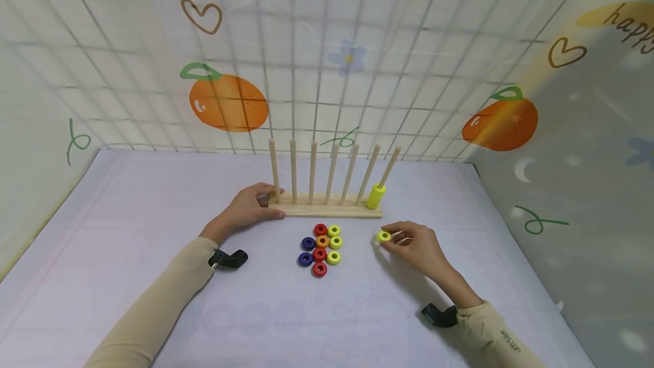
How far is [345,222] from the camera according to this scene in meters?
0.554

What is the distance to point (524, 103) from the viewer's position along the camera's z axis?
1.733ft

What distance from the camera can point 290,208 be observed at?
1.816ft

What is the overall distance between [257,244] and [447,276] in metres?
0.354

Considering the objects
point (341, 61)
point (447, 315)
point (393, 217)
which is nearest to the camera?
point (447, 315)

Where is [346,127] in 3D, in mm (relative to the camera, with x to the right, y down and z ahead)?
(43, -149, 592)

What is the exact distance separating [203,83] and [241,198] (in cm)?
25.4

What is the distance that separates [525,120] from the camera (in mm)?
552

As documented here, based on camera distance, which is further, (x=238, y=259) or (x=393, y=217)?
(x=393, y=217)

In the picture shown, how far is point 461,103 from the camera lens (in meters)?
0.540

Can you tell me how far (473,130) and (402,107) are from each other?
0.687 ft

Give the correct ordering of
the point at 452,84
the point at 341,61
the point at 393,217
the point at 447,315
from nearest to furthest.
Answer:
the point at 447,315, the point at 341,61, the point at 452,84, the point at 393,217

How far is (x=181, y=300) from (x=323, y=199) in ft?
1.080

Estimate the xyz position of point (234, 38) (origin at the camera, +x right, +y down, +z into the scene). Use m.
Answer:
(-0.155, -0.264, 0.403)

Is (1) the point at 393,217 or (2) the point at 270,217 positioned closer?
(2) the point at 270,217

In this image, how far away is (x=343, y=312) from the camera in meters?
0.431

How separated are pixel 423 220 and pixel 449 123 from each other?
0.268 meters

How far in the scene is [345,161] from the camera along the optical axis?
0.712 m

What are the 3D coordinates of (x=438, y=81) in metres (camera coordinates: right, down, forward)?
(0.220, -0.228, 0.492)

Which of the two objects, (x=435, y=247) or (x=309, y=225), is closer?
(x=435, y=247)

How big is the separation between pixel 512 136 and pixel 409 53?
356 mm

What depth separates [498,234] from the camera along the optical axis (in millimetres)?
579

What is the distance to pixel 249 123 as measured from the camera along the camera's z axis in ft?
1.856
